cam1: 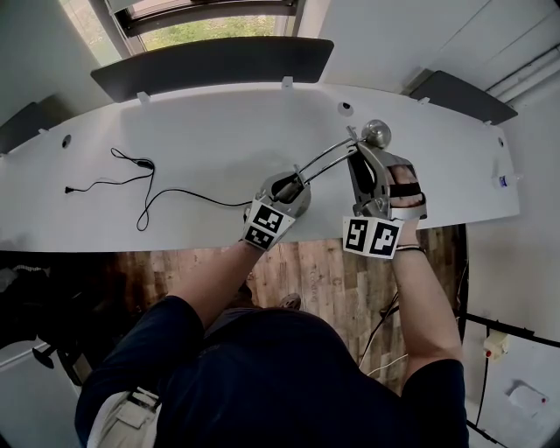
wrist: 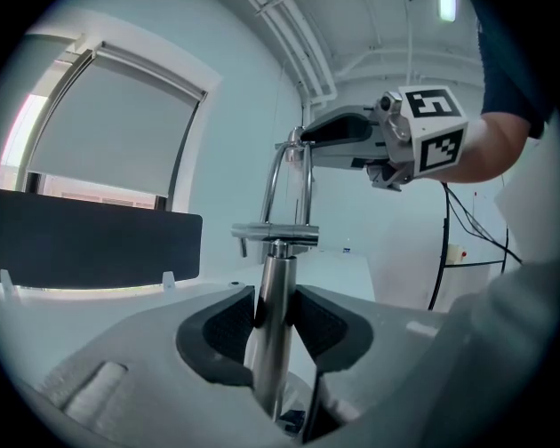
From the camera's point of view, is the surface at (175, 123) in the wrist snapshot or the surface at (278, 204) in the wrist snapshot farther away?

the surface at (278, 204) in the wrist snapshot

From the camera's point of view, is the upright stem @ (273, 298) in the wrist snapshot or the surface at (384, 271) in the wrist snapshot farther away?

the surface at (384, 271) in the wrist snapshot

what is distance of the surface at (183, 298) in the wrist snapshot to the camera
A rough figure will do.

13 in

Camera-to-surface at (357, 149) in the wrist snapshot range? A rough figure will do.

5 in

